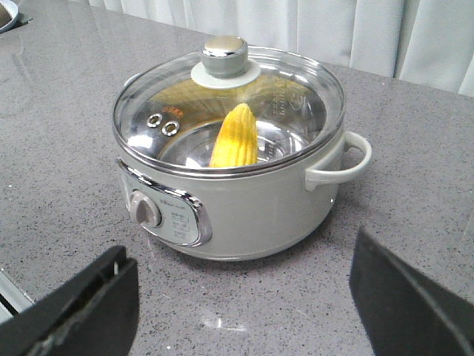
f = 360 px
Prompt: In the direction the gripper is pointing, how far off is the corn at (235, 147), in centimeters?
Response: 27.5 centimeters

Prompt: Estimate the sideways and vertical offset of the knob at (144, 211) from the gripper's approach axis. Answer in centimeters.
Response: left by 8.8 centimeters and down by 8.3 centimeters

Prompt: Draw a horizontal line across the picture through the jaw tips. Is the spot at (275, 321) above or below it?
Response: below

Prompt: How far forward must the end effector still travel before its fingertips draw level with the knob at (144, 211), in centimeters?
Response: 20.3 centimeters

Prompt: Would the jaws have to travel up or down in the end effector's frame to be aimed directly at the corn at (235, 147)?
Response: down

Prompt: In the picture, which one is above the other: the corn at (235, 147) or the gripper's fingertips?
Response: the corn at (235, 147)

